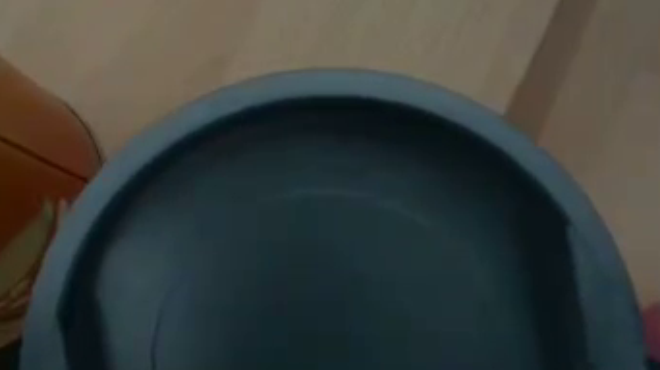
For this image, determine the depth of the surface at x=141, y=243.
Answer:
That's 2.8 inches.
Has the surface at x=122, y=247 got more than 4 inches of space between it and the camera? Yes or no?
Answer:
no
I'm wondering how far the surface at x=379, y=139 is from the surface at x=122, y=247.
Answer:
Approximately 1.3 inches.
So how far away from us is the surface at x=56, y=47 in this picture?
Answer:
Somewhere near 6.7 inches.
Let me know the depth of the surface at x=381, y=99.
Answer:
Approximately 2.7 inches.
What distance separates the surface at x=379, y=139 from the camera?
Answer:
Its depth is about 2.9 inches.
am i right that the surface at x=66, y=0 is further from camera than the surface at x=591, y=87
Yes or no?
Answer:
no
